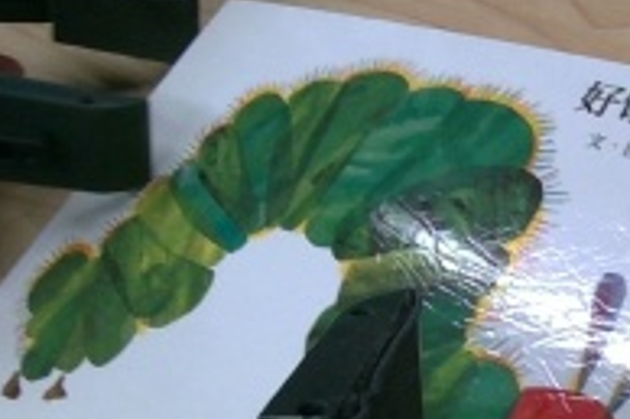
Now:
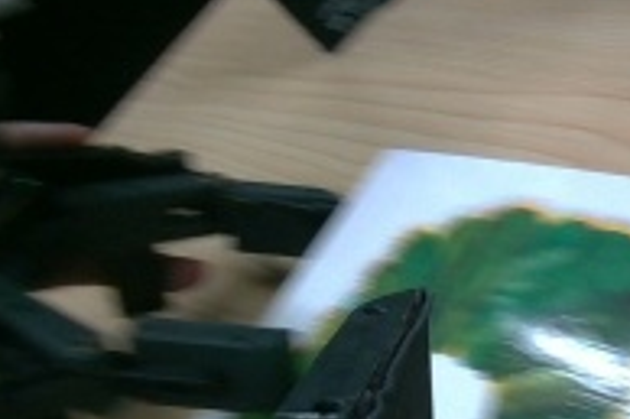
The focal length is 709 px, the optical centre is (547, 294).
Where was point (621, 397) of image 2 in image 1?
[494, 281]
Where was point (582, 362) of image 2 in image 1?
[452, 242]
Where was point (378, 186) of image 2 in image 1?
[223, 39]
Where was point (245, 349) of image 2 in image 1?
moved
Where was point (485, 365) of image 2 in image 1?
[336, 242]
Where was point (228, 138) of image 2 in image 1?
out of view
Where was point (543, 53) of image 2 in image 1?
out of view
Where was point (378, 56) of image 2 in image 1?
out of view
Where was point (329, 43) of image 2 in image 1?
out of view
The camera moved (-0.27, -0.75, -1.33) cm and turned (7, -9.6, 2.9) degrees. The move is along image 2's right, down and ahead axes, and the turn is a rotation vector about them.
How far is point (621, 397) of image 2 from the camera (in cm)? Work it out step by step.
Same point in image 1: (494, 281)
Lens distortion: small
With the camera's turn undone = (494, 281) rotated by (-7, 9.6, -2.9) degrees = (615, 368)
Shift in y = 368 - 397 = -29 px
Pixels from centre = 368 - 294 = 74 px
Depth = (focal length · move down - pixels from centre · move ahead) / shift = (709 · (-0.75) - 74 · (-1.33)) / (-29) = (-531.75 - (-98.42)) / (-29) = -433.33 / (-29) = 14.9 cm
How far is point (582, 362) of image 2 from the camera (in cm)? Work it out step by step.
Same point in image 1: (452, 242)
Lens distortion: small
With the camera's turn undone = (452, 242) rotated by (-7, 9.6, -2.9) degrees = (571, 331)
Shift in y = 331 - 362 = -31 px
Pixels from centre = 331 - 294 = 37 px
Depth = (focal length · move down - pixels from centre · move ahead) / shift = (709 · (-0.75) - 37 · (-1.33)) / (-31) = (-531.75 - (-49.21)) / (-31) = -482.54 / (-31) = 15.6 cm
